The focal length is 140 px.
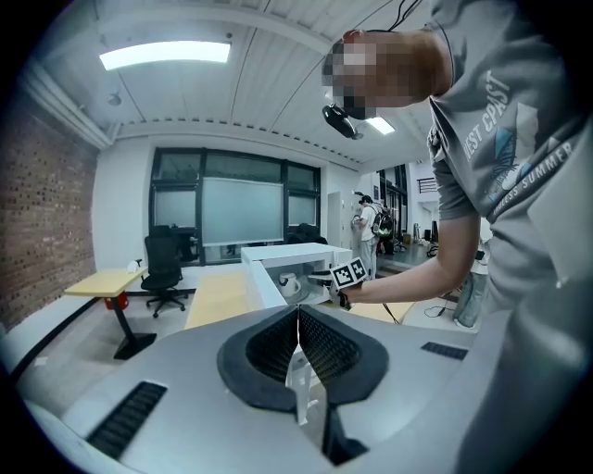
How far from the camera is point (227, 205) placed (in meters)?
2.54

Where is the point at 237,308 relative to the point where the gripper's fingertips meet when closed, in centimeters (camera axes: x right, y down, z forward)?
(-29.9, 29.0, 48.5)

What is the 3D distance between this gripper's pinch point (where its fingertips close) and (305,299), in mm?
540

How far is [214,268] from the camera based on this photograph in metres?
2.40

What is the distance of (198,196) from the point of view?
2210 mm

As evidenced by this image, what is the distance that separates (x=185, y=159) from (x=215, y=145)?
2.152ft

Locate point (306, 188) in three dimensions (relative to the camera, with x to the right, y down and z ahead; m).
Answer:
(0.189, -1.230, 3.408)

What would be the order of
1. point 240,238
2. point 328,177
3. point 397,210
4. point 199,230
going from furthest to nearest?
point 397,210, point 328,177, point 240,238, point 199,230

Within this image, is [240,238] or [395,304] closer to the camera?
[395,304]

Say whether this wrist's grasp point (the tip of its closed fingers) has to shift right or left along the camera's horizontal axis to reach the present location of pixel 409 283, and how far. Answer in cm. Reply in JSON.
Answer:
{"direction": "right", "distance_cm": 27.0}

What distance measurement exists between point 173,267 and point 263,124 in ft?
9.05

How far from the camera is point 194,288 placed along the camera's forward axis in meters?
1.77

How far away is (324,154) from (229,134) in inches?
82.87

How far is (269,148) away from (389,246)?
418.4 centimetres

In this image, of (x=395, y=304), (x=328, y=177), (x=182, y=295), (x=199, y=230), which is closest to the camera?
(x=395, y=304)

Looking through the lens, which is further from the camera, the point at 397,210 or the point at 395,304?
the point at 397,210

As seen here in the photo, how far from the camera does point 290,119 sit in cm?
197.4

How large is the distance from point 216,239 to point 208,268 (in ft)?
1.94

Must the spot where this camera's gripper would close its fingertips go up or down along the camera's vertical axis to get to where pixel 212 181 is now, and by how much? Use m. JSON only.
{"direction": "up", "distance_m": 1.122}

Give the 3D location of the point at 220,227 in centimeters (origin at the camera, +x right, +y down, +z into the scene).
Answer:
(-150.9, -19.1, 250.9)

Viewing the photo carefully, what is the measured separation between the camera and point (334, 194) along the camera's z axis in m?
3.02

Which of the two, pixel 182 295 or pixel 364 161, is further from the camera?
pixel 364 161

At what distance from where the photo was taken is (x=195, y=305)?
559 mm

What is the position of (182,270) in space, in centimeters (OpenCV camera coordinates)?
(-221.5, 64.3, 217.0)

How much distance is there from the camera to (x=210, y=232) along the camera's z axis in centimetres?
241.8

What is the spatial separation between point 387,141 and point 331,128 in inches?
50.20

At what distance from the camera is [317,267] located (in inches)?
25.39
